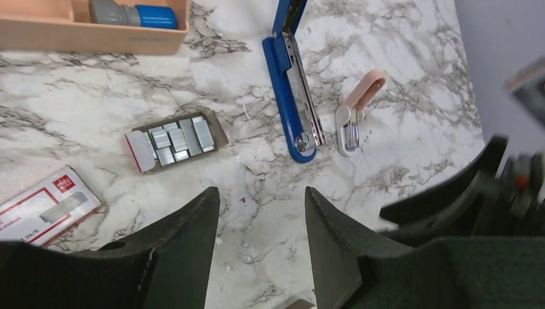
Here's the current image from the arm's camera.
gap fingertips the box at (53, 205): 0.155 metres
